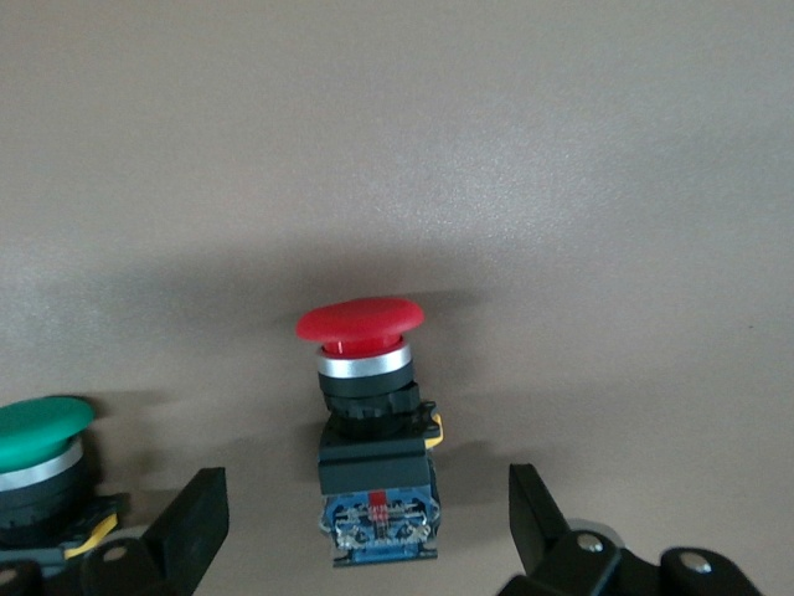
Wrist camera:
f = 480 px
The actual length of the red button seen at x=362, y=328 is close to 0.037 m.
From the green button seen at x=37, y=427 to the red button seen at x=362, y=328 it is 0.110 m.
